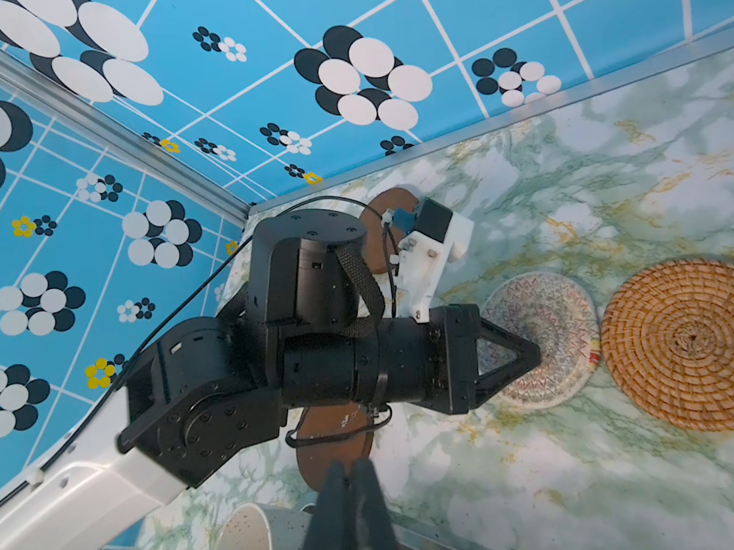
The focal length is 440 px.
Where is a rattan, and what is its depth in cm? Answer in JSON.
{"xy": [700, 329], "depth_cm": 28.9}
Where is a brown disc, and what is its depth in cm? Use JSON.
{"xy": [389, 195], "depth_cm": 57.3}
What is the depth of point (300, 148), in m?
0.726
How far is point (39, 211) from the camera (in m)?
0.723
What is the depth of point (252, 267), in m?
0.277
